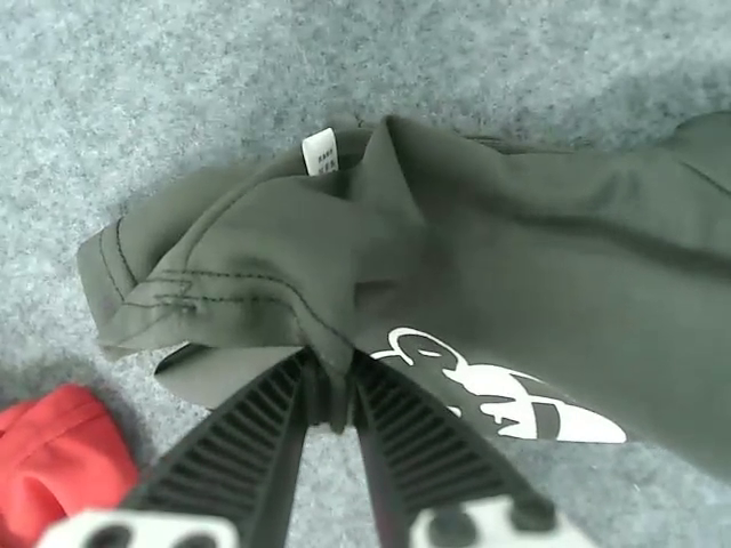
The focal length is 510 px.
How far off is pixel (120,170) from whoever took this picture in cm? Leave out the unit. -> 20.0
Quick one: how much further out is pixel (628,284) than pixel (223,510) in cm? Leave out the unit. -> 10.0
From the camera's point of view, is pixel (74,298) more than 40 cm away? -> no
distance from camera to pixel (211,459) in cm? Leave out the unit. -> 9.0
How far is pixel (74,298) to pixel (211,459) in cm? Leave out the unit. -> 15.3
